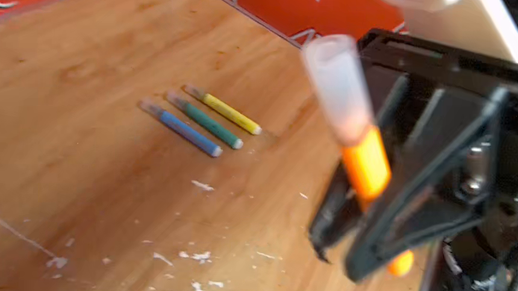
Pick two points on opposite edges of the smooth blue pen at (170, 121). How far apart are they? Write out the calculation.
True size ~ 14.1 cm
Opposite edges: (141, 101), (220, 154)
Size in the image = sqrt((220 - 141)**2 + (154 - 101)**2) = 95 px
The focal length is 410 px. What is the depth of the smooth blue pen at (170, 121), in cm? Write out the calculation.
Depth = focal length * true size / size in the image = 410 * 14.1 / 95 = 60.9 cm
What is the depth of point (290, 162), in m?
0.599
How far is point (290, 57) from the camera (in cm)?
79.1
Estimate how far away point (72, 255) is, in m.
0.421
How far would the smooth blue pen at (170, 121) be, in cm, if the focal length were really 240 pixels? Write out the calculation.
Depth = focal length * true size / size in the image = 240 * 14.1 / 95 = 35.6 cm
